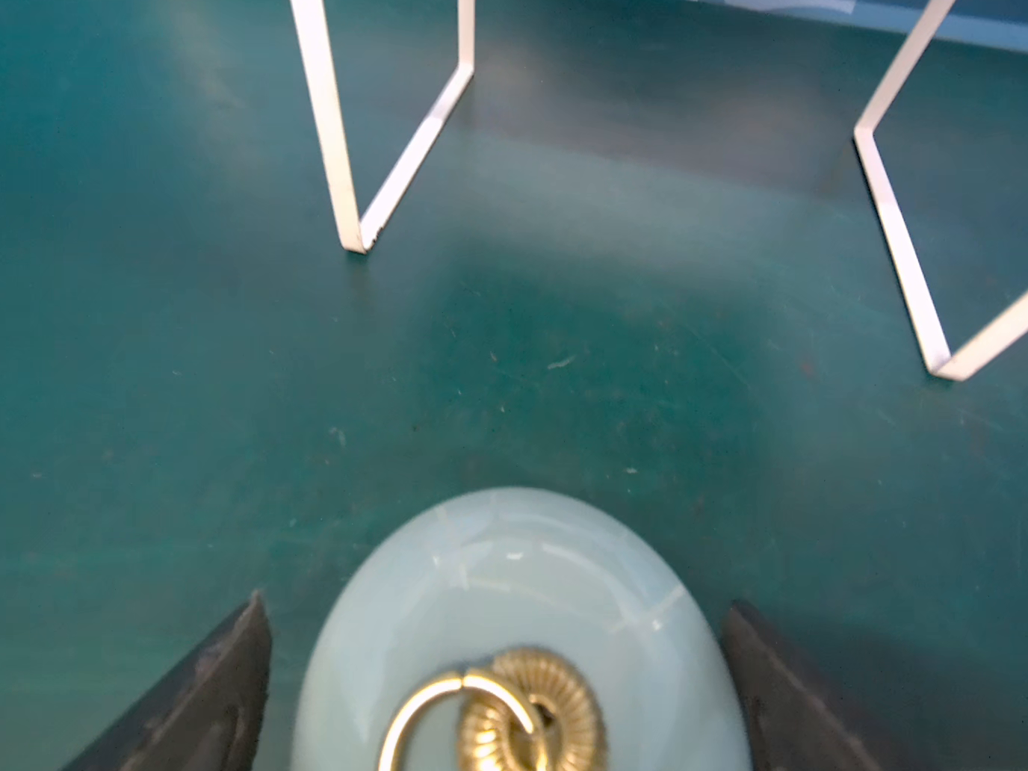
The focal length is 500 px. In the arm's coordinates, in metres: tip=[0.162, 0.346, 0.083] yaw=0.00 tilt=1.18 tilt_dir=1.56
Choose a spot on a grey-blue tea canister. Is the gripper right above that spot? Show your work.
Grey-blue tea canister: pixel (512, 591)
Going straight down, the gripper lands at: (486, 645)
Offset right in the image ≈ 0.004 m
Offset up in the image ≈ 0.003 m
Image right, in the arm's axes = (cos(yaw), sin(yaw)) = (cos(0.00), sin(0.00)) = (1.000, 0.000)
Image up, in the arm's axes = (-sin(yaw), cos(yaw)) = (0.000, 1.000)
Move = offset right · image right + offset up · image up = 0.004 · (1.000, 0.000) + 0.003 · (0.000, 1.000) = (0.004, 0.003) m
Goal = tip + move = (0.162, 0.346) + (0.004, 0.003) = (0.166, 0.349) m
Distance to move = √(0.004² + 0.003²) = 0.005 m
Lined up (within 0.02 m)? 0.005 < 0.02, so yes
